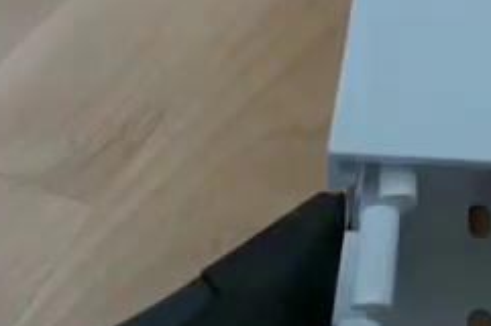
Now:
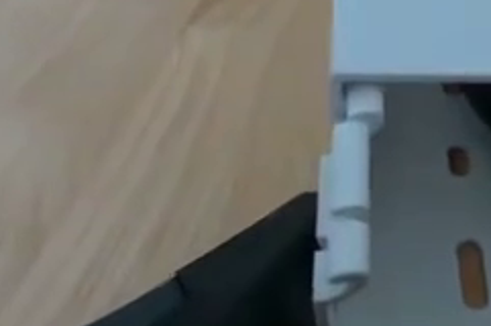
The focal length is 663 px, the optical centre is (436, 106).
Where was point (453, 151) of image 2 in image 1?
moved
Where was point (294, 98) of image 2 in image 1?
out of view
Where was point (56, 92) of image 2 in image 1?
out of view
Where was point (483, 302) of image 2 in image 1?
moved
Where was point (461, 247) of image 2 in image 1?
moved
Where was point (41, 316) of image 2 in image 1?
out of view
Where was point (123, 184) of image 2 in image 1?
out of view
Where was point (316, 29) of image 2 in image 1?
out of view
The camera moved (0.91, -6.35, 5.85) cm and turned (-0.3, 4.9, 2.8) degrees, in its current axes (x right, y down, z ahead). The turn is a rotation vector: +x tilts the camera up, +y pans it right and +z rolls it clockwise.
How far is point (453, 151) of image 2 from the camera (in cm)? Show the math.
In image 1: it moved, so can't triangulate
Estimated depth ≈ 12.9 cm
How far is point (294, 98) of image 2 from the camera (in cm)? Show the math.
In image 1: out of view, so can't triangulate
Estimated depth ≈ 14.3 cm
